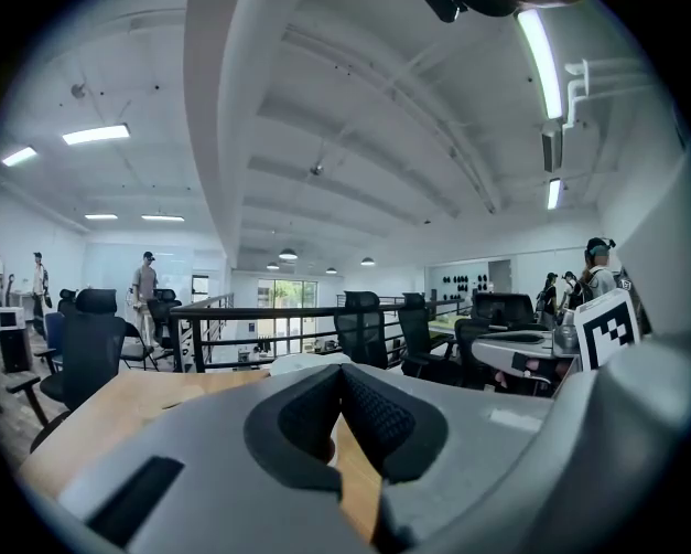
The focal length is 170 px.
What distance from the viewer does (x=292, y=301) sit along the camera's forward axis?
5.755 meters

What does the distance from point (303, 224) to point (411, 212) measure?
3.561m

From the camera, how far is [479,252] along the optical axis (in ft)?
13.326

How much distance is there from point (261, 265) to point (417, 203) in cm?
562.6

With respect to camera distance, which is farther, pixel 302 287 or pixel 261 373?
pixel 302 287

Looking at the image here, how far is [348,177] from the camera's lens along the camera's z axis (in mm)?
3427

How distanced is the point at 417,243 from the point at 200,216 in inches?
272.82

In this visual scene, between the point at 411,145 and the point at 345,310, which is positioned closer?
the point at 345,310

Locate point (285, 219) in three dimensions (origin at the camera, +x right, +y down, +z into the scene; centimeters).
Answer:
(-186.1, -182.2, 487.2)

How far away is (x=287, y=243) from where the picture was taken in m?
6.012

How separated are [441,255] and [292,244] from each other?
5.242 metres

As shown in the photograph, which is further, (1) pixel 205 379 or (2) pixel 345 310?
(2) pixel 345 310

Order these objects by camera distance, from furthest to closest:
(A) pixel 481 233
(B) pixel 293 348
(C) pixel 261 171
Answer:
(B) pixel 293 348
(A) pixel 481 233
(C) pixel 261 171

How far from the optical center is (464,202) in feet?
12.590

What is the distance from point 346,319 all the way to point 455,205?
16.052ft

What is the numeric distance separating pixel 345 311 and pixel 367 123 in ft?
8.880

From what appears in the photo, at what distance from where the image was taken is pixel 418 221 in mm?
5341

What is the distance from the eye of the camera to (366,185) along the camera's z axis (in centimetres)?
373.8

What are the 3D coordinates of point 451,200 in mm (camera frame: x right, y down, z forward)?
(2889, -2087, 3861)

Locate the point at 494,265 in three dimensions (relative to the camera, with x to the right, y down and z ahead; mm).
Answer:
(4904, -380, 4419)

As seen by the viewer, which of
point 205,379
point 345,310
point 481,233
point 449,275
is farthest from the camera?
point 449,275

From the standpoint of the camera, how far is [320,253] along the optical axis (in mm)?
6263

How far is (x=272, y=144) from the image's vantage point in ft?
7.675
